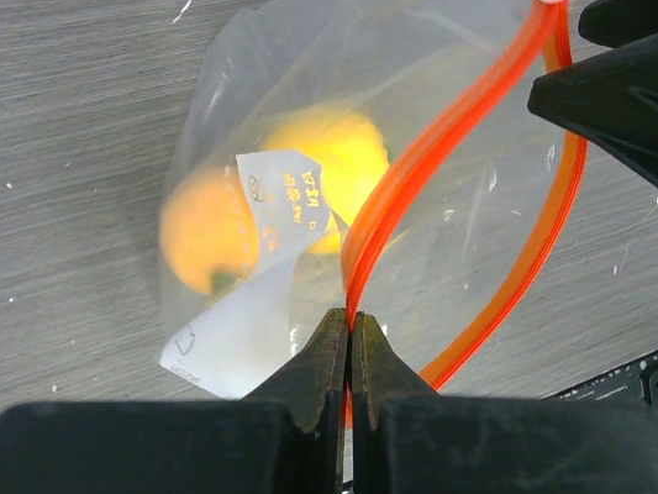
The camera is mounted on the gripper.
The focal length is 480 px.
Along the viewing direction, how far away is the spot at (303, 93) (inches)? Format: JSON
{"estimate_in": 13.9}
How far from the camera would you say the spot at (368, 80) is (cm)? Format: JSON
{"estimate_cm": 36.2}
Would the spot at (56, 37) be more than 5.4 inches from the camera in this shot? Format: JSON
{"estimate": true}
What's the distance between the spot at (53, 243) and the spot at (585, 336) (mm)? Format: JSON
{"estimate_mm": 443}
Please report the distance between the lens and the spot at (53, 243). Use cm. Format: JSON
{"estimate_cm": 32.2}
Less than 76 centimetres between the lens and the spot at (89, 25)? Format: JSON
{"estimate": true}
